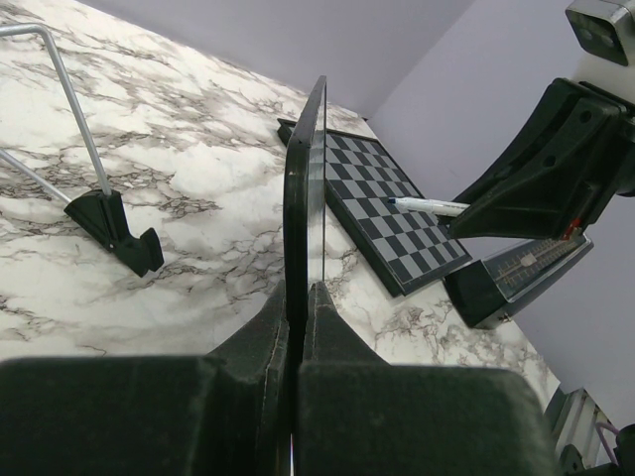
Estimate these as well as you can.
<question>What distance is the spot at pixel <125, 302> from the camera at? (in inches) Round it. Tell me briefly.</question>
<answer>Depth: 11 in.</answer>
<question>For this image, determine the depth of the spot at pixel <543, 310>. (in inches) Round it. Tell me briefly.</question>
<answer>29 in from the camera.</answer>
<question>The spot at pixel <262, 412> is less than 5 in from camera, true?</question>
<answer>yep</answer>
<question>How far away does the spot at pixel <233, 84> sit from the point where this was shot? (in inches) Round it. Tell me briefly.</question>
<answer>Depth: 24 in.</answer>
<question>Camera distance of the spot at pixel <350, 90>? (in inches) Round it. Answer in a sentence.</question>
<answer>The camera is 34 in from the spot at pixel <350, 90>.</answer>
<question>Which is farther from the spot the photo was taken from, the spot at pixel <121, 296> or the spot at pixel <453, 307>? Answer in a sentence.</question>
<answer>The more distant is the spot at pixel <453, 307>.</answer>
